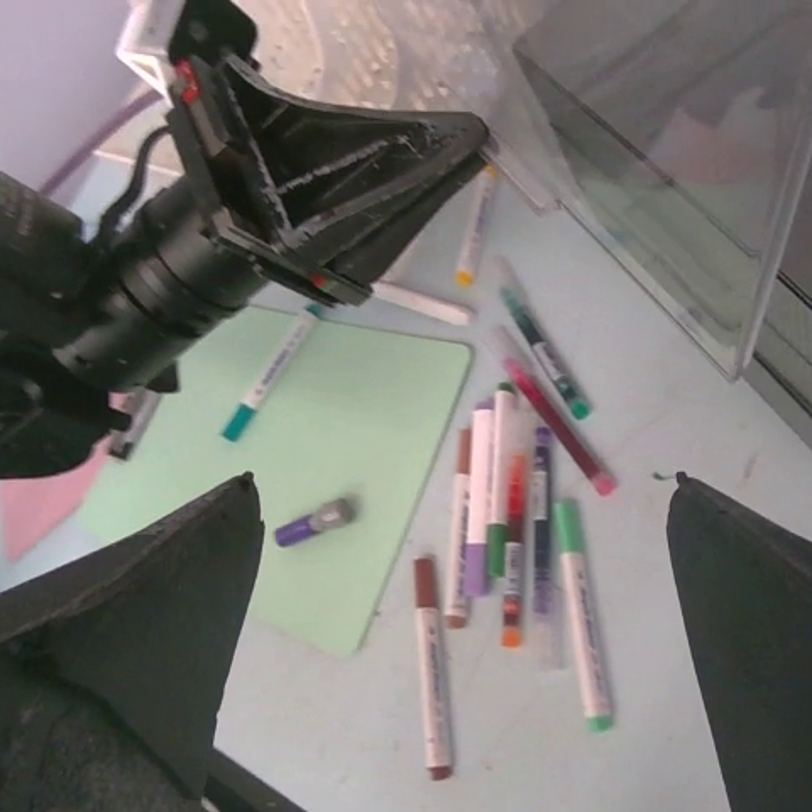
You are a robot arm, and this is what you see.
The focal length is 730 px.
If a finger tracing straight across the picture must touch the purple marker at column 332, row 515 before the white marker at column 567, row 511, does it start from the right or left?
Left
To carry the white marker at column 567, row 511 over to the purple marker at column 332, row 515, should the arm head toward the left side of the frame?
Yes
